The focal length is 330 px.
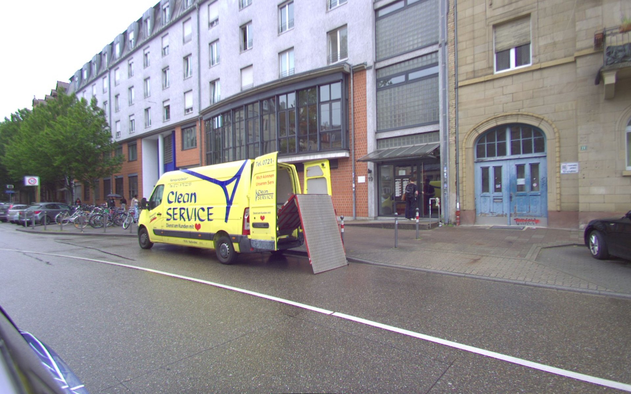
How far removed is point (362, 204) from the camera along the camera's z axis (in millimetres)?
15735

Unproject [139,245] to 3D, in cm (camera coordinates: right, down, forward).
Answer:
(-552, 156, 1061)

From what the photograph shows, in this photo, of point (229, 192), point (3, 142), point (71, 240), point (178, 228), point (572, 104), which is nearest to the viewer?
point (229, 192)

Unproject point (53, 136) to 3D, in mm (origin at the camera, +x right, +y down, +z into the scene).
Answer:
(-22612, -5067, 28789)

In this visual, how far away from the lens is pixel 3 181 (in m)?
46.3

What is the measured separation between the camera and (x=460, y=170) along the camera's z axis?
1280 centimetres

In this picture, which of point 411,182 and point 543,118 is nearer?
point 543,118

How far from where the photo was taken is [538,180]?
1154cm

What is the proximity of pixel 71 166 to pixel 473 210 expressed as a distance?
31.6m

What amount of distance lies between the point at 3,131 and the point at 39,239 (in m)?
41.6

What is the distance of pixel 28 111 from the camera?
45.3 metres

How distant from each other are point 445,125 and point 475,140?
49.1 inches

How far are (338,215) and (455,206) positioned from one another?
706cm

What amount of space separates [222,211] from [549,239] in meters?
8.94

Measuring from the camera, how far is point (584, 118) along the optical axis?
10.1 metres

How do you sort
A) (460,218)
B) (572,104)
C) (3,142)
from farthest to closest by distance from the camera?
(3,142)
(460,218)
(572,104)

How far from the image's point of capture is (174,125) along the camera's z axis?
26.9 meters

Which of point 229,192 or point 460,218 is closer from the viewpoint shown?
point 229,192

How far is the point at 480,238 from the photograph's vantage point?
32.2 feet

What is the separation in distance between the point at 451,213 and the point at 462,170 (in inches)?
66.8

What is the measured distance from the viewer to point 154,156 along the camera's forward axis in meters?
32.7

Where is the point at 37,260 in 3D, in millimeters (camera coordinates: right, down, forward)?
(-7259, 1663, 8725)

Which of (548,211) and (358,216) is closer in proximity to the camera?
(548,211)
